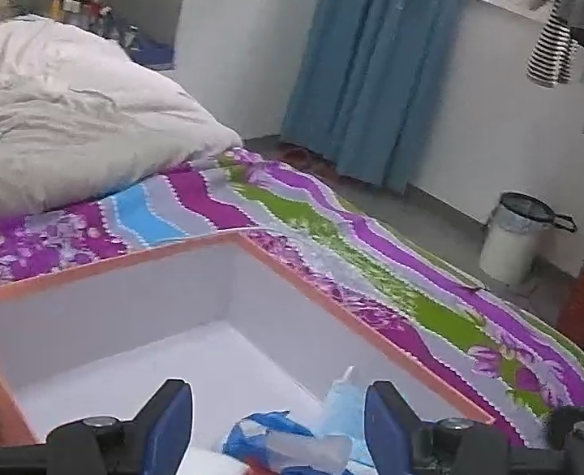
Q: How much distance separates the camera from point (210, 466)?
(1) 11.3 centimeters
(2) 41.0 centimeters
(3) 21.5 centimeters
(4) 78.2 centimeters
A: 2
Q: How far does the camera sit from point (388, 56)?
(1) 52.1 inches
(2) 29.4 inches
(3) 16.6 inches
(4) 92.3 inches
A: 4
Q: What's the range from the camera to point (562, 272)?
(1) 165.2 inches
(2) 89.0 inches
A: 2
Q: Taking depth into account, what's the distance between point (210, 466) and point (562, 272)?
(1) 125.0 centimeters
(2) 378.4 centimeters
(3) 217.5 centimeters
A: 3
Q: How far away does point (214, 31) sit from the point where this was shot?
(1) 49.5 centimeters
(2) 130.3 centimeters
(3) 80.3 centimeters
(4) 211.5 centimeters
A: 4
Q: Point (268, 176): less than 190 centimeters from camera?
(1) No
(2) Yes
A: 2
